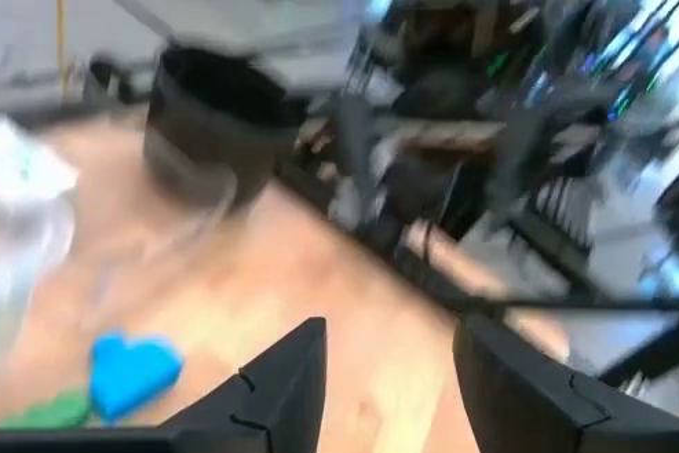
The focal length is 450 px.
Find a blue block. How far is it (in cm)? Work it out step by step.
Position in the image: (137, 365)
Endpoints: (92, 375), (174, 382)
Apparent span = √((174 − 92)² + (382 − 375)²) = 82 px
True span ≈ 5.7 cm
Depth = focal length × true span ÷ apparent span = 450 × 5.7 ÷ 82 = 31.3 cm
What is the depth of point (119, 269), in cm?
41.8
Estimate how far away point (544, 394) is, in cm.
6.5
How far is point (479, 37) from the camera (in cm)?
24.5
